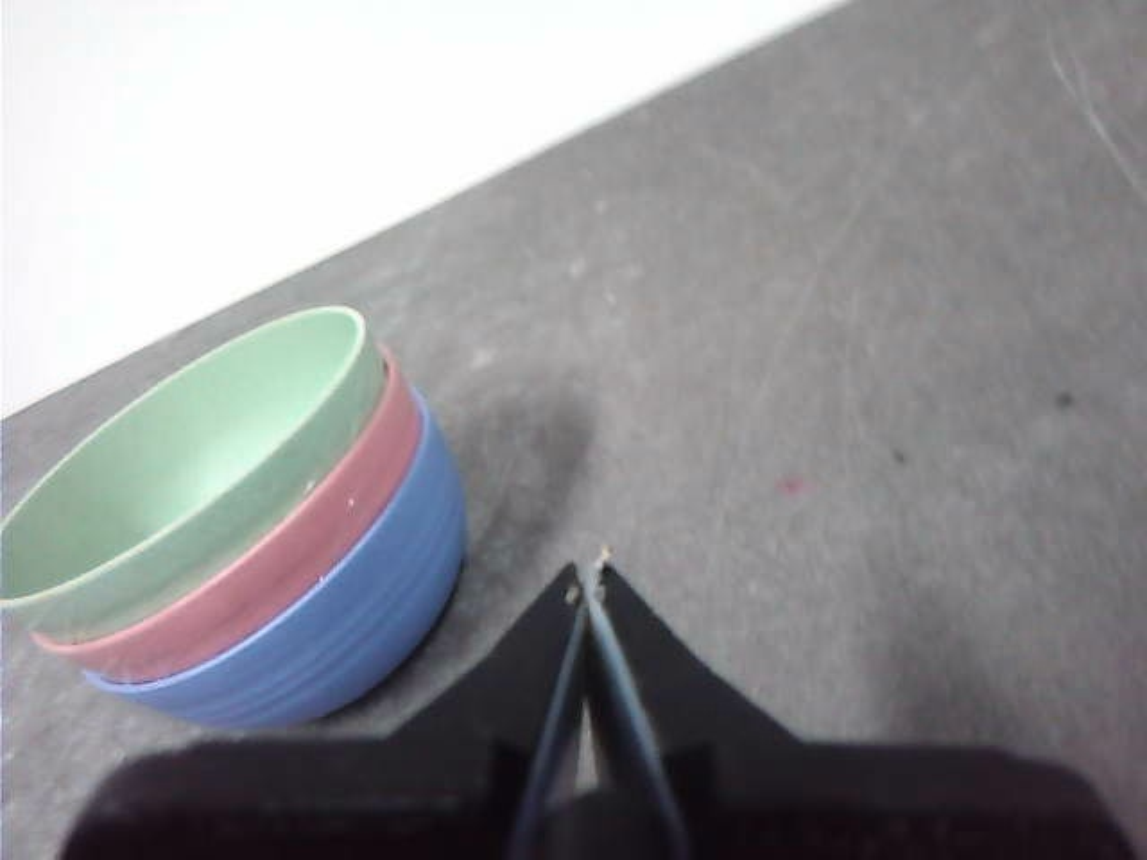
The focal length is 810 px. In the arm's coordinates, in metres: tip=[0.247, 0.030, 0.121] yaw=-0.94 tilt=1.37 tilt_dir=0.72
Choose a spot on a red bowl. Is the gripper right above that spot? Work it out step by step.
Red bowl: pixel (296, 540)
Spot straight below the gripper: below the image
Offset right in the image ≈ -0.103 m
Offset up in the image ≈ 0.080 m
Image right, in the arm's axes = (cos(yaw), sin(yaw)) = (cos(-0.94), sin(-0.94)) = (0.590, -0.808)
Image up, in the arm's axes = (-sin(yaw), cos(yaw)) = (0.808, 0.590)
Move = offset right × image right + offset up × image up = -0.103 × (0.590, -0.808) + 0.080 × (0.808, 0.590) = (0.004, 0.130) m
Target = tip + move = (0.247, 0.030) + (0.004, 0.130) = (0.251, 0.160) m
Distance to move = √(0.004² + 0.130²) = 0.130 m
Lined up (within 0.02 m)? 0.130 ≥ 0.02, so no
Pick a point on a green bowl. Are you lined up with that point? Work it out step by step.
Green bowl: pixel (196, 457)
Spot straight below the gripper: below the image
Offset right in the image ≈ -0.196 m
Offset up in the image ≈ 0.183 m
Image right, in the arm's axes = (cos(yaw), sin(yaw)) = (cos(-0.94), sin(-0.94)) = (0.590, -0.808)
Image up, in the arm's axes = (-sin(yaw), cos(yaw)) = (0.808, 0.590)
Move = offset right × image right + offset up × image up = -0.196 × (0.590, -0.808) + 0.183 × (0.808, 0.590) = (0.032, 0.266) m
Target = tip + move = (0.247, 0.030) + (0.032, 0.266) = (0.279, 0.296) m
Distance to move = √(0.032² + 0.266²) = 0.268 m
Lined up (within 0.02 m)? 0.268 ≥ 0.02, so no
